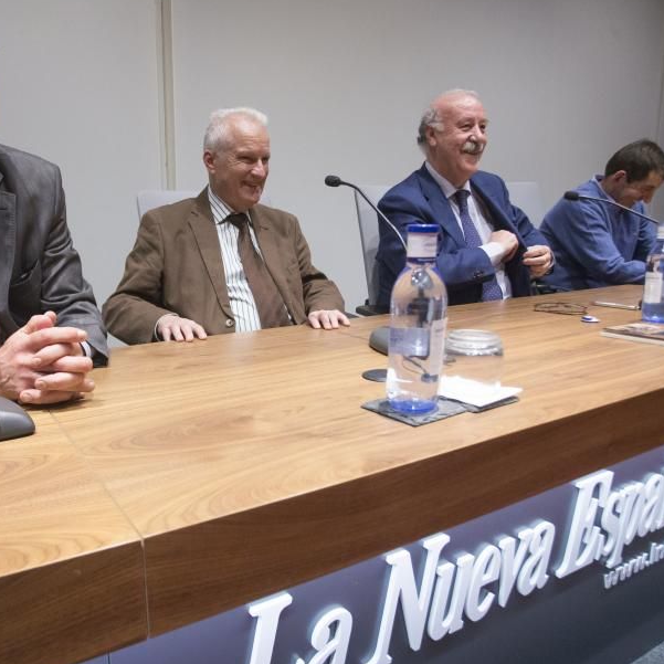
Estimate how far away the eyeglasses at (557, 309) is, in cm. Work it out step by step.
Edge pixels: (534, 306), (587, 310)
True span ≈ 15.7 cm
Span in the image = √((587 - 534)² + (310 - 306)²) = 53 px
Focal length ≈ 620 px
Distance = focal length × true span / span in the image = 620 × 15.7 / 53 = 183.7 cm
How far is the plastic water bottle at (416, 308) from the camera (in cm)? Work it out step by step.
Edge pixels: (422, 224), (415, 416)
True span ≈ 26.7 cm
Span in the image = √((422 - 415)² + (416 - 224)²) = 192 px
Distance = focal length × true span / span in the image = 620 × 26.7 / 192 = 86.2 cm
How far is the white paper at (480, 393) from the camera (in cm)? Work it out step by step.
Edge pixels: (439, 380), (517, 396)
True span ≈ 12.2 cm
Span in the image = √((517 - 439)² + (396 - 380)²) = 80 px
Distance = focal length × true span / span in the image = 620 × 12.2 / 80 = 94.5 cm
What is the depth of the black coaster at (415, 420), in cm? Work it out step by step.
Edge pixels: (362, 408), (467, 409)
True span ≈ 14.7 cm
Span in the image = √((467 - 362)² + (409 - 408)²) = 105 px
Distance = focal length × true span / span in the image = 620 × 14.7 / 105 = 86.8 cm
